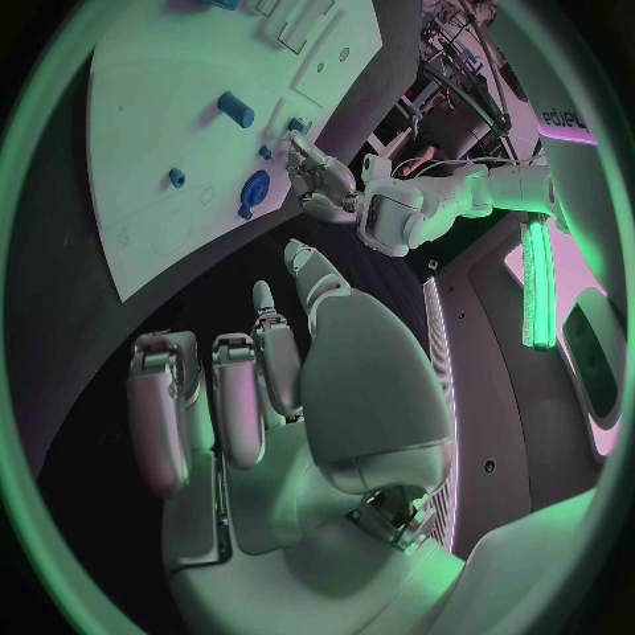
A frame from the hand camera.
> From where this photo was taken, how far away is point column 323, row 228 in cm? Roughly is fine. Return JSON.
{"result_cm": 135}
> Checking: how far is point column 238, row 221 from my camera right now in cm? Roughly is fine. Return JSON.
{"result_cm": 31}
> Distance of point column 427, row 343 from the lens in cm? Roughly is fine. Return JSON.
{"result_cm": 188}
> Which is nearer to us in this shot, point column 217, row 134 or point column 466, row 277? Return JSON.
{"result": "point column 217, row 134"}
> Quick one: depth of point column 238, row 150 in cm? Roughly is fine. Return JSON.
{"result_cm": 18}
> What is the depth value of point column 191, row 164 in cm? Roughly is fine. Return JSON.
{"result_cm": 13}
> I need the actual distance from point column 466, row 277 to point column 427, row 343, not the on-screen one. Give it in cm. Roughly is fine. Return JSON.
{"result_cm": 99}
